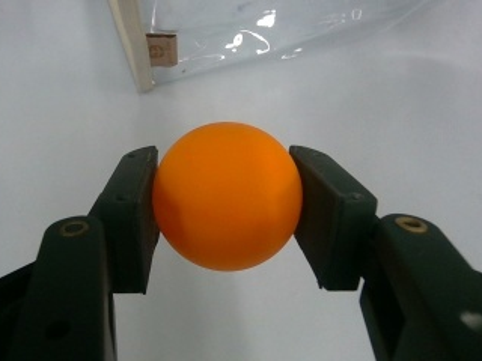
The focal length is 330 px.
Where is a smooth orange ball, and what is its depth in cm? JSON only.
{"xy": [228, 187], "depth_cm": 8.8}
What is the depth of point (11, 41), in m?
0.251
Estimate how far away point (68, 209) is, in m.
0.238
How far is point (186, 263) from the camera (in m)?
0.227
